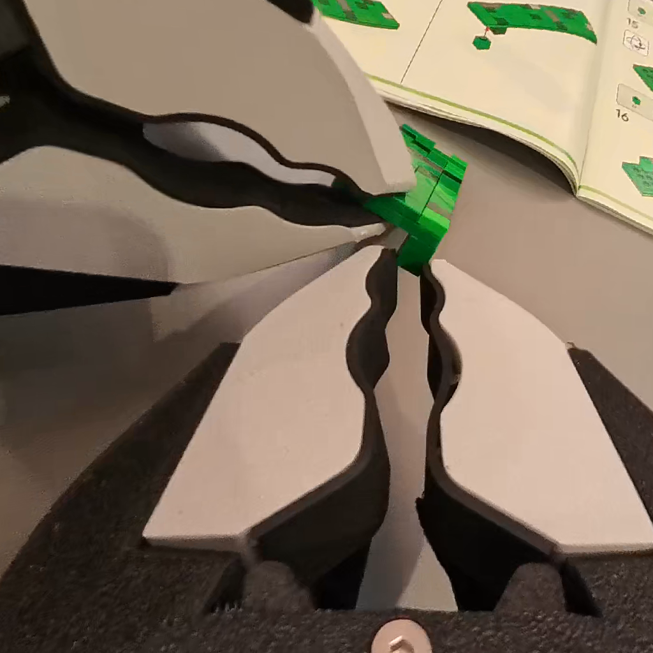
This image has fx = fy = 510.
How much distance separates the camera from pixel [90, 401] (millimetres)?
That's 160mm.
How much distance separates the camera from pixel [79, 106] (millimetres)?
That's 97mm.
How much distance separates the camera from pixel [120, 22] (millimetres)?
That's 78mm.
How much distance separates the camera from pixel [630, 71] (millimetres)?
That's 252mm.
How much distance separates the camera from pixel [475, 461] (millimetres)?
That's 71mm.
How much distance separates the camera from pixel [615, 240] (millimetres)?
That's 215mm.
